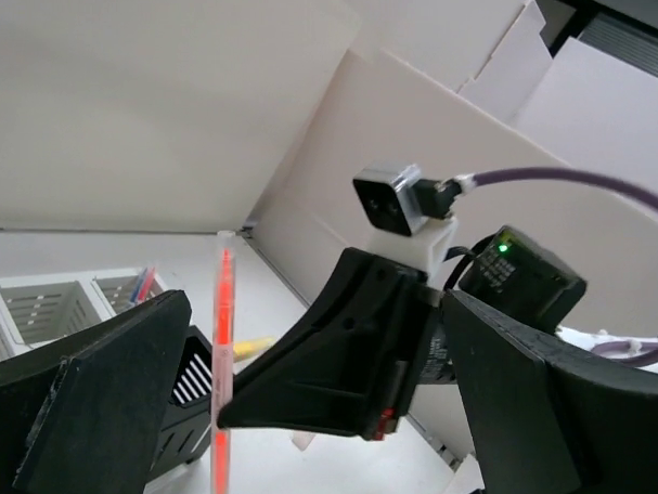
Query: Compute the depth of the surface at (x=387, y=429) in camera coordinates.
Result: About 23.8 centimeters.
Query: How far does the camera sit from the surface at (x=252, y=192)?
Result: Roughly 100.5 centimeters.
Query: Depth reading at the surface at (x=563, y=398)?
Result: 7.3 centimeters.
